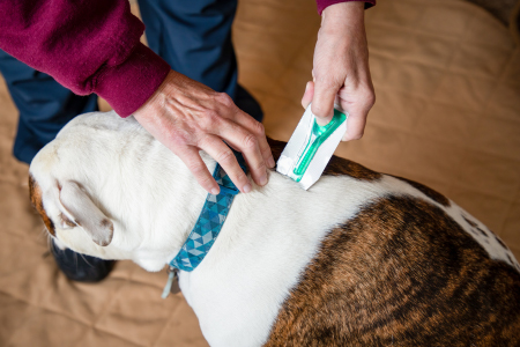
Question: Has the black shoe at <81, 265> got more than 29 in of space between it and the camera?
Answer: yep

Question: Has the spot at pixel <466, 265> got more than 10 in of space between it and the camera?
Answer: yep

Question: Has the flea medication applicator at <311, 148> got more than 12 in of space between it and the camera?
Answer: yep

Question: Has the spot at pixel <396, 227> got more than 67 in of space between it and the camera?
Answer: nope

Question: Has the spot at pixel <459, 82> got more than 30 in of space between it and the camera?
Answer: yep

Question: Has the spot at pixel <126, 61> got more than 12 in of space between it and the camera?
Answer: yep

